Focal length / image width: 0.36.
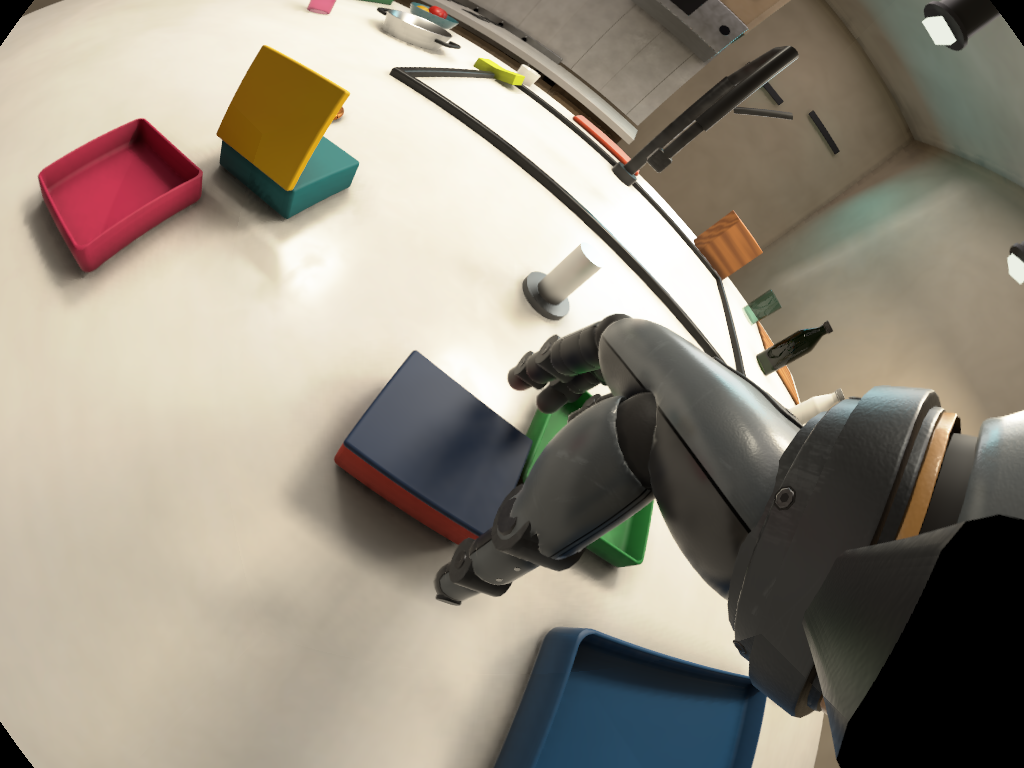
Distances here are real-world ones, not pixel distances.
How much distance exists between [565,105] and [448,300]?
2251mm

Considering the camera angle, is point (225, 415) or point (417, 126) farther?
point (417, 126)

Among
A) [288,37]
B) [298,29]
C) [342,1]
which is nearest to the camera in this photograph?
[288,37]

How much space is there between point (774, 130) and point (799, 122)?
27.3 centimetres

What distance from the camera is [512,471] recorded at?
0.203m

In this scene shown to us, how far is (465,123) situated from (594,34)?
2627 millimetres

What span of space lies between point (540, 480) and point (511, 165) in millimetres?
525

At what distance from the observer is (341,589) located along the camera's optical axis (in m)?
0.155

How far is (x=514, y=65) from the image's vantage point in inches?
66.68

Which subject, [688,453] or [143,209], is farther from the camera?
[143,209]

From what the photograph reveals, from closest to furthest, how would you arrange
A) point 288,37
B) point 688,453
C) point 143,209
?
point 688,453
point 143,209
point 288,37

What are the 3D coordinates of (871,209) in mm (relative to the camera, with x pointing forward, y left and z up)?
(1696, -2863, 1390)

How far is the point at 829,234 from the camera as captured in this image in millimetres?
2069

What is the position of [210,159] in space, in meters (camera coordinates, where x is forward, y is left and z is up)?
(0.197, 0.256, 0.190)

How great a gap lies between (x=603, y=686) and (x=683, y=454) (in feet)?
0.828

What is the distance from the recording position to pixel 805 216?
2.426 m

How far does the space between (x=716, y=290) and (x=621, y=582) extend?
36.98 inches

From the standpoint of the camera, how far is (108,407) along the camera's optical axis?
110 millimetres

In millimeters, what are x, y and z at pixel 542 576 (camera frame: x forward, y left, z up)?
(227, -21, -131)

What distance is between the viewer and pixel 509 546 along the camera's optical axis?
9.9 cm

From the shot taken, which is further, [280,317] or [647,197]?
[647,197]

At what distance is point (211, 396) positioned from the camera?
0.154 m

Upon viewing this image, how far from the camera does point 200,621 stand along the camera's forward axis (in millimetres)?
103
